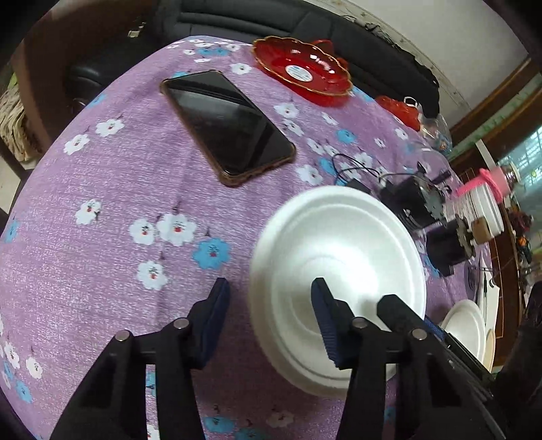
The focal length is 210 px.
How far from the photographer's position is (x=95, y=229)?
0.103m

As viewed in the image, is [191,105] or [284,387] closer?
[284,387]

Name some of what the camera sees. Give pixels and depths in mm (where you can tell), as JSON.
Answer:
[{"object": "white foam bowl", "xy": [339, 264], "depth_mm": 148}, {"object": "purple flowered tablecloth", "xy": [119, 210], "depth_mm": 115}, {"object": "dark phone", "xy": [227, 125], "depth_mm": 167}, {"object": "red glass dish", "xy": [301, 68]}]

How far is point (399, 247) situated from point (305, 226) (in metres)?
0.079

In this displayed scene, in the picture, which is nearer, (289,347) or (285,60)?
(289,347)

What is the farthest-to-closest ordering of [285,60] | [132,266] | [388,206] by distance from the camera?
[285,60] → [388,206] → [132,266]

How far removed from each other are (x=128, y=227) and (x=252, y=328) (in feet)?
0.344

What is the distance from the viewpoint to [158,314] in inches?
4.13

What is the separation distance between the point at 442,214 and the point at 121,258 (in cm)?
28.9

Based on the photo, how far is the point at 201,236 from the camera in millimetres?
133

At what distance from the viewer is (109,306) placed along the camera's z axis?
0.093m

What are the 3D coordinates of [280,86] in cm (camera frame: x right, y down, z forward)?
(1.2, -17.8, 21.9)

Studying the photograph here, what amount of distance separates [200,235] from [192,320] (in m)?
0.065

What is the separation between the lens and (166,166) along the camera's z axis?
5.53 inches

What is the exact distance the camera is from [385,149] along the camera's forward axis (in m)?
0.253

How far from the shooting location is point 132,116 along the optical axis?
0.141 meters

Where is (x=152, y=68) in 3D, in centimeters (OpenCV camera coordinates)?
(-14.7, -19.9, 16.9)

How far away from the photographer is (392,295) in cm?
10.7
